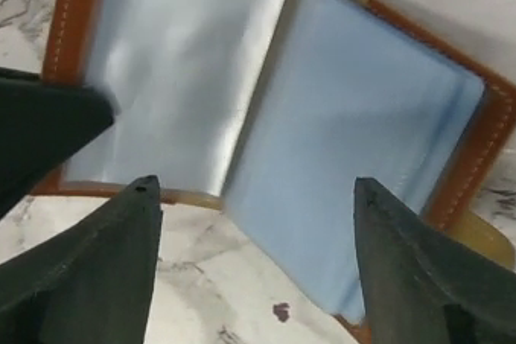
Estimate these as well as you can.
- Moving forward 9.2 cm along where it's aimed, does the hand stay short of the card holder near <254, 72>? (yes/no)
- no
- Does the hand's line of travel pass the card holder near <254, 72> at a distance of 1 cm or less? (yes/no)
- no
